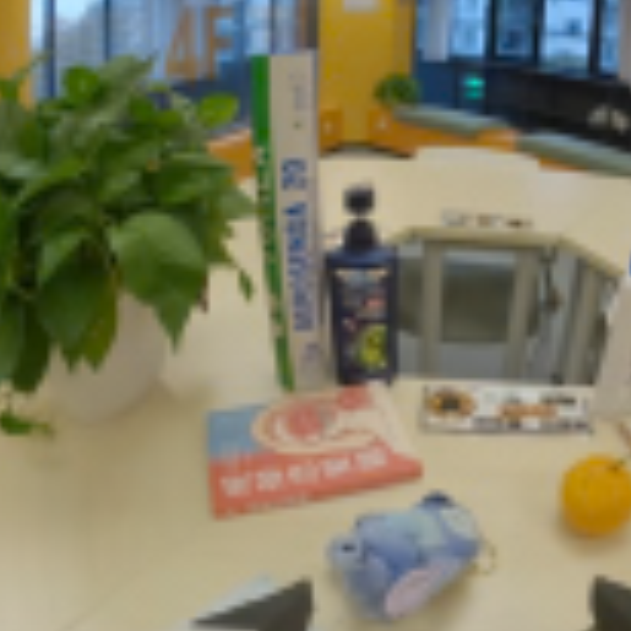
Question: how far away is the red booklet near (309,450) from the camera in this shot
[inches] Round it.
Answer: 21 in.

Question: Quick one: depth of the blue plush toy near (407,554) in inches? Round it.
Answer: 14 in.

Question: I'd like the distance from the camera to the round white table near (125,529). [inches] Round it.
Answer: 19 in.

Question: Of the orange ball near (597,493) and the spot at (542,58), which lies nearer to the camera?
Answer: The orange ball near (597,493).

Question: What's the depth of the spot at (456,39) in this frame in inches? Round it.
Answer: 214 in.

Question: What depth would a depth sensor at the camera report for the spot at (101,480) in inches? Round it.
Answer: 21 in.

